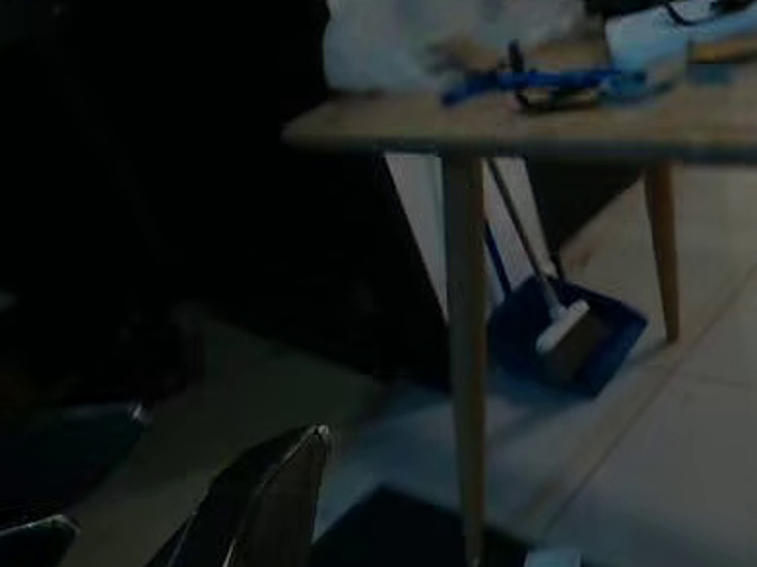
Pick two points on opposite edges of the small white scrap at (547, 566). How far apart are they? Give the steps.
Physical size ≈ 8.7 cm
Opposite edges: (523, 566), (581, 566)
Apparent size = 581 − 523 = 58 px
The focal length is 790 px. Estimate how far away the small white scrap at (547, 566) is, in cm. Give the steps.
Depth = focal length × physical size ÷ apparent size = 790 × 8.7 ÷ 58 = 118.5 cm
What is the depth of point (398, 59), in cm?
81.8
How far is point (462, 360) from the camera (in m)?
1.006
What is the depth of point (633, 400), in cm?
141.8
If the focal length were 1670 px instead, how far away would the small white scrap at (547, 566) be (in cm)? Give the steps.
Depth = focal length × physical size ÷ apparent size = 1670 × 8.7 ÷ 58 = 250.5 cm
